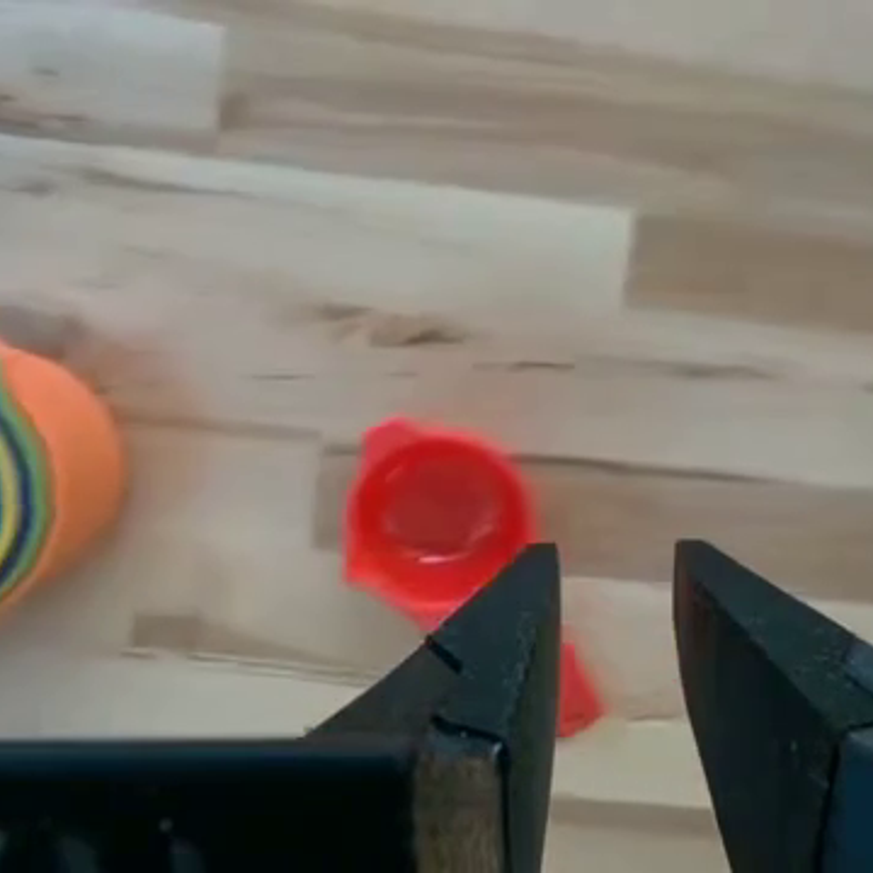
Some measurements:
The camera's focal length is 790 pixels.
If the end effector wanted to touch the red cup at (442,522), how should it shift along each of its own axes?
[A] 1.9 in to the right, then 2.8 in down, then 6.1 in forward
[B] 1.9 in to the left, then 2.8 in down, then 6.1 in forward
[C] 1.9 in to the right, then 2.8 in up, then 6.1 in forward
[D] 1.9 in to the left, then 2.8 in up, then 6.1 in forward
B

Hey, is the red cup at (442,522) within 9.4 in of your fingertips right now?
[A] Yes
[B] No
A

